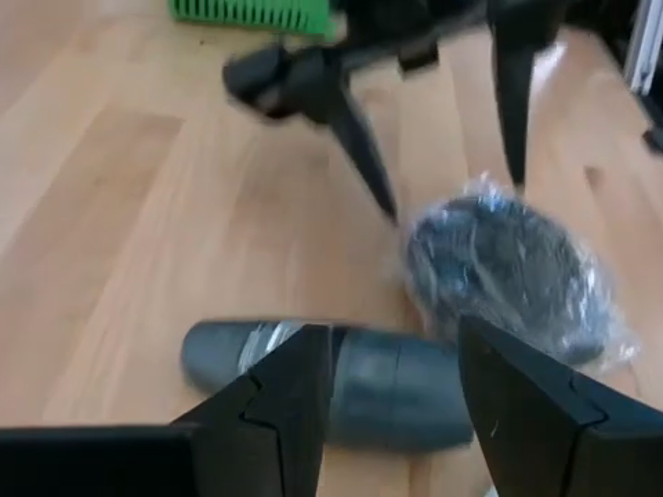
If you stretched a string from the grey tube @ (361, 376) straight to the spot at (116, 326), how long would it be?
It's about 11.0 centimetres.
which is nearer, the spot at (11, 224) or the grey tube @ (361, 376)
I'd say the grey tube @ (361, 376).
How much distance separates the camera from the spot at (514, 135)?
I'd say 21.2 centimetres.
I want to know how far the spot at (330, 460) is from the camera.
About 17.5 centimetres from the camera.
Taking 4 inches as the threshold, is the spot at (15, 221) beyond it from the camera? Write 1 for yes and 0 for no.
1
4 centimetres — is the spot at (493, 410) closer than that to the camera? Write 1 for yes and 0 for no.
0
